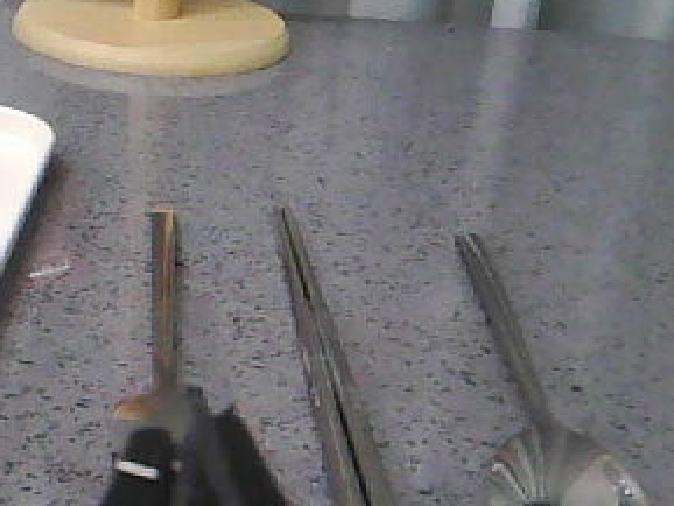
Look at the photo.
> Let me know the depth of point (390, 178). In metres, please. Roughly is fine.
0.46 metres
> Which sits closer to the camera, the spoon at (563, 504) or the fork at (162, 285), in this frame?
the spoon
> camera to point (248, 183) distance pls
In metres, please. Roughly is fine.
0.44 metres
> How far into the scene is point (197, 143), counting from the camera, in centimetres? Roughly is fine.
47 centimetres
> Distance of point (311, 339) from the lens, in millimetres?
330 millimetres
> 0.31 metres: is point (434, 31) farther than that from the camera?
yes
